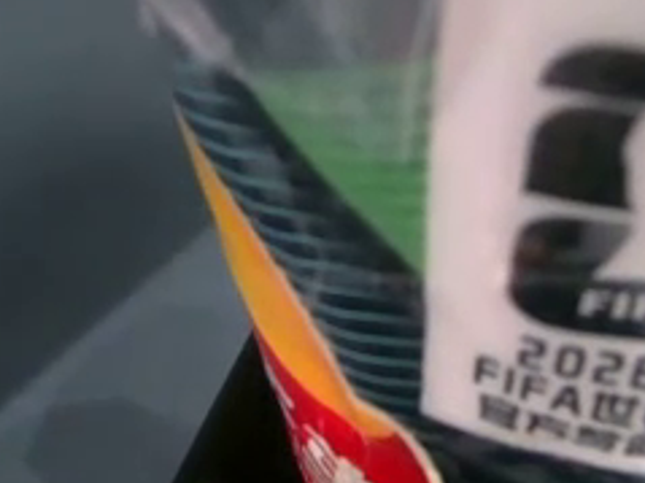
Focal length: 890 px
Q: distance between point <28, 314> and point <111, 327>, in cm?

About 2.4 cm, straight-line.

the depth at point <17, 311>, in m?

Estimated at 0.269 m.

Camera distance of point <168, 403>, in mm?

Roughly 250 mm.

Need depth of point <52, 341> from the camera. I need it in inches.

Its depth is about 10.3 in.

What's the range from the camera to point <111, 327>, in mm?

It's 267 mm away.

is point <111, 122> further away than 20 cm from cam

Yes.

